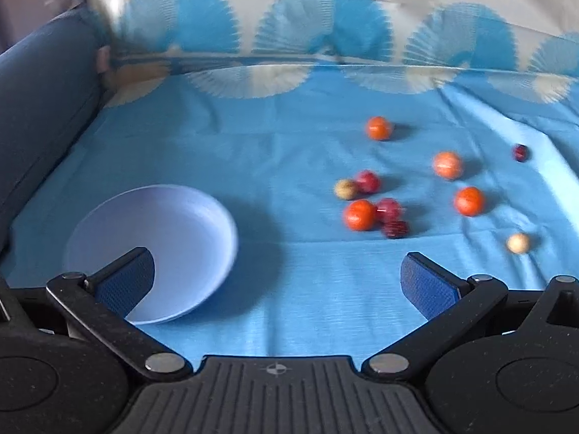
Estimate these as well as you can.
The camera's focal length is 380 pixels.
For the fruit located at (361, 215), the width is 3.8 centimeters.
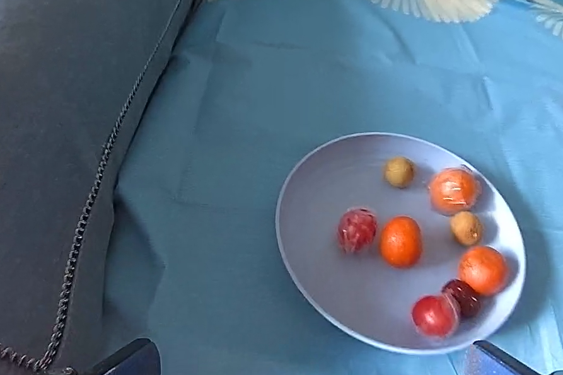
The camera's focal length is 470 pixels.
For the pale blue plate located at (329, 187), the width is 19.8 centimeters.
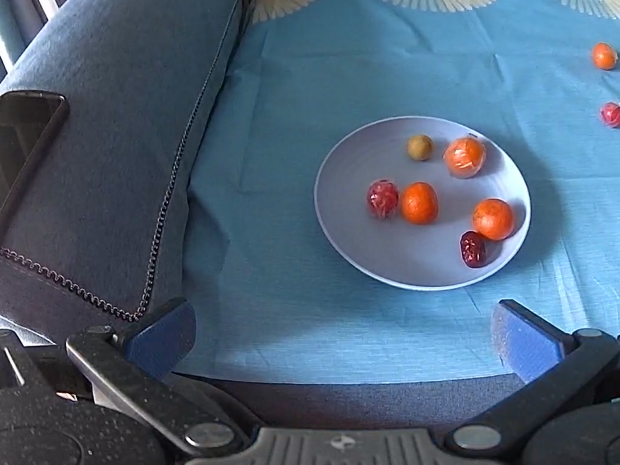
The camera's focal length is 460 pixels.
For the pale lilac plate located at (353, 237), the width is 19.9 centimeters.
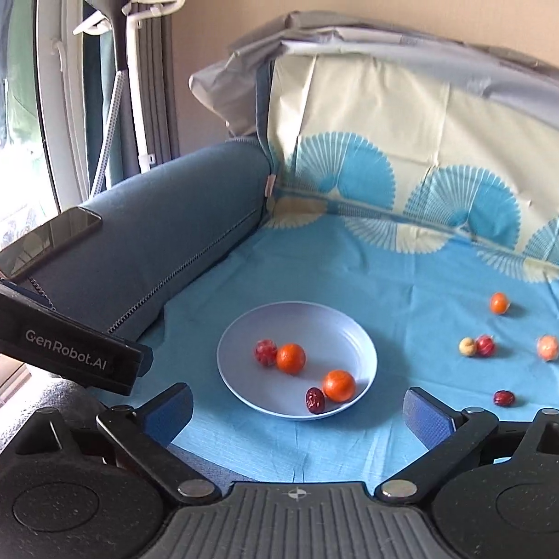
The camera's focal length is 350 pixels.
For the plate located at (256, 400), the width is 19.7 centimeters.
